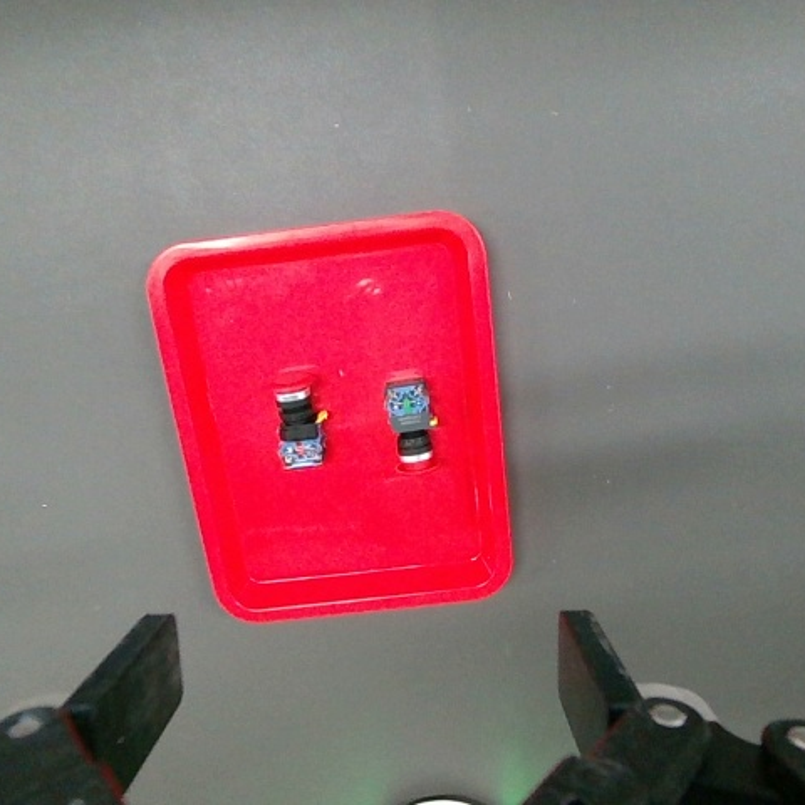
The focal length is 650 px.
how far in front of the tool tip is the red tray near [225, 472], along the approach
402 millimeters forward.

